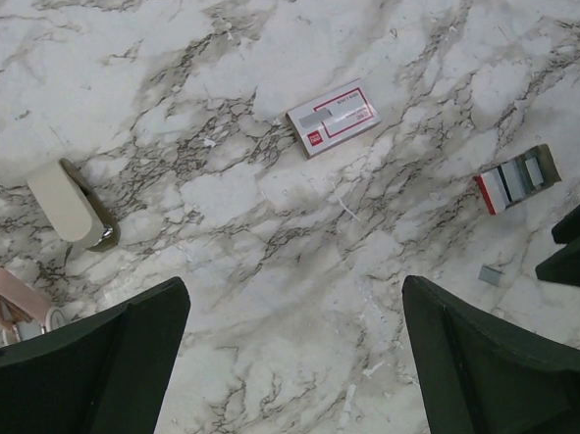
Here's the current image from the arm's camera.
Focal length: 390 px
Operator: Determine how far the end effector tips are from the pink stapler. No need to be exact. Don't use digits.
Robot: eight inches
